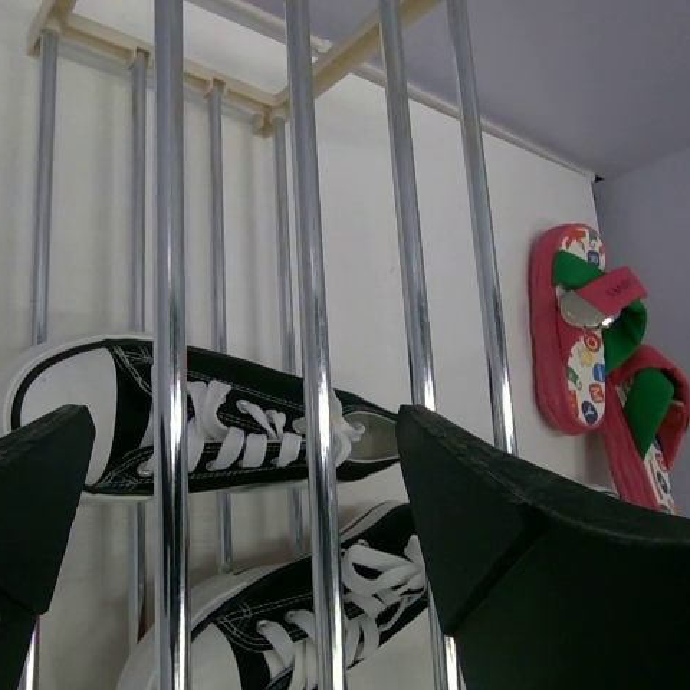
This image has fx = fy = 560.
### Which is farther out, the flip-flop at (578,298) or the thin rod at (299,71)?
The flip-flop

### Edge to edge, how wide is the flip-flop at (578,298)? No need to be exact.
125 millimetres

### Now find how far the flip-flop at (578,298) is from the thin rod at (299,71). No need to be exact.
511 millimetres

